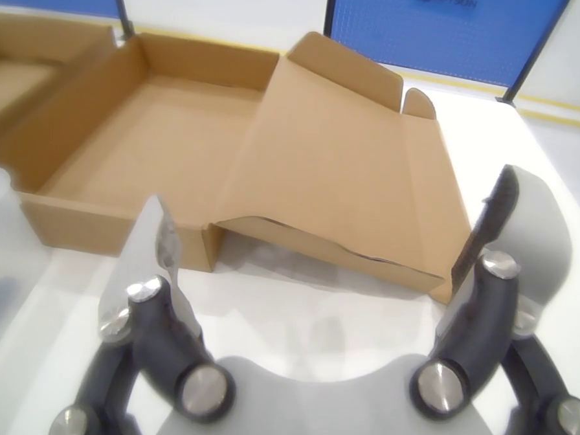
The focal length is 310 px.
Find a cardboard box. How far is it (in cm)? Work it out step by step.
Position in the image: (305, 152)
Opposite edges: (23, 119), (454, 177)
Span in the image = sqrt((454 - 23)**2 + (177 - 119)**2) = 435 px
Actual span ~ 49.3 cm
Distance from the camera = focal length * actual span / span in the image = 310 * 49.3 / 435 = 35.1 cm
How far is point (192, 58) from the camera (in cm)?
47.1
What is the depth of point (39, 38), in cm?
44.6
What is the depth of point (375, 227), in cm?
30.9
